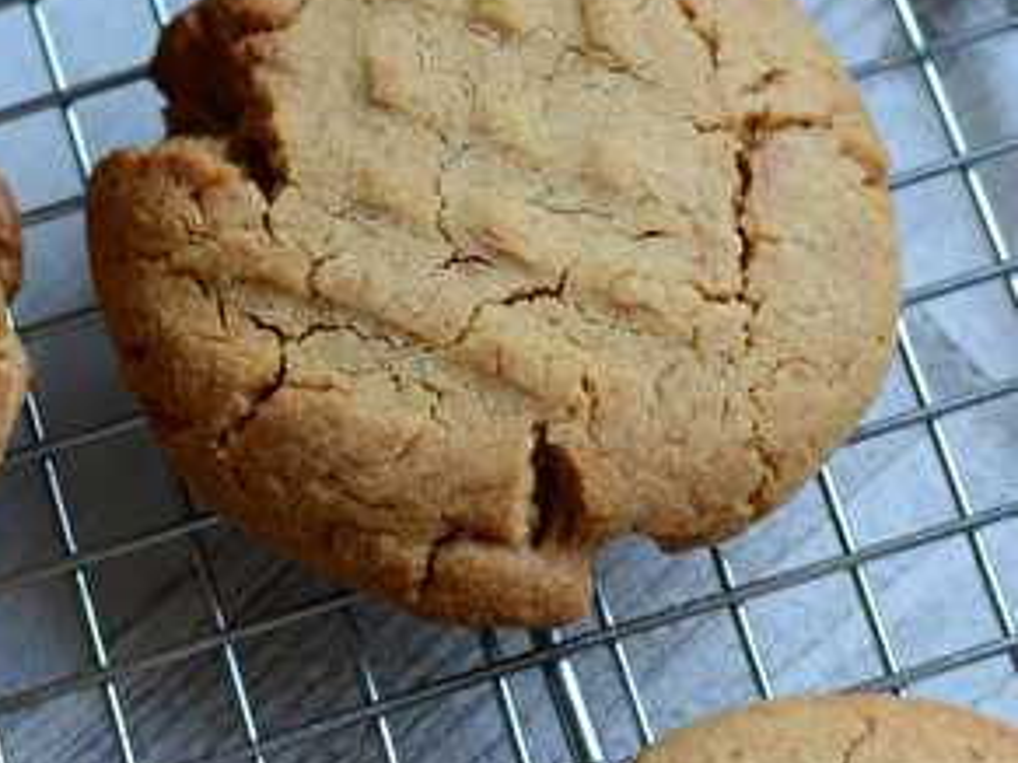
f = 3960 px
Input: What's the distance from my viewpoint to the golden brown cookie at column 498, row 239? Reply in plain English.
Output: It's 365mm away.
